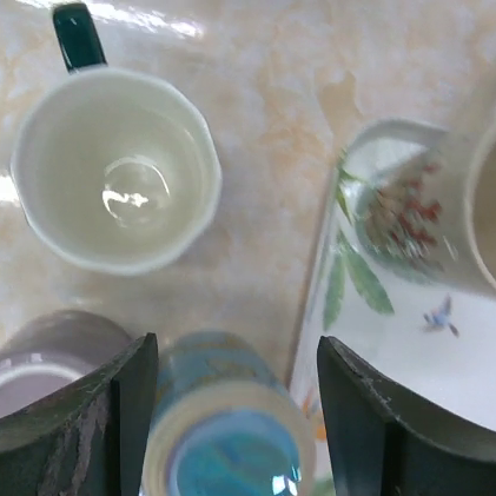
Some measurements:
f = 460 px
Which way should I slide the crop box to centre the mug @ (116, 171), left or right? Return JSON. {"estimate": "left"}
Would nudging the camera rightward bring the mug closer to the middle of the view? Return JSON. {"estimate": "no"}
